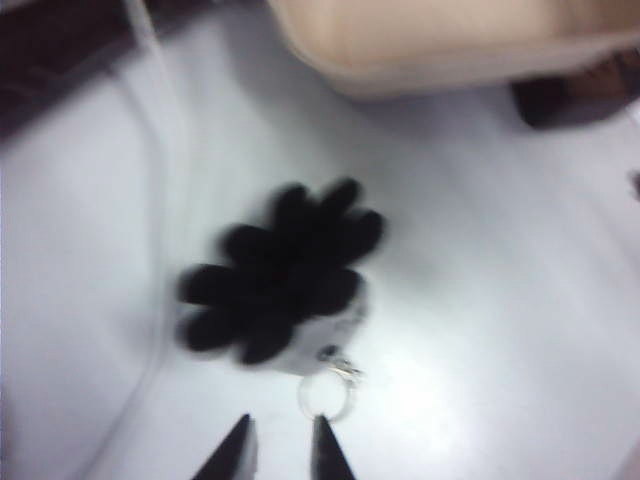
tool tip to the octopus at (285,271):
8.4 centimetres.
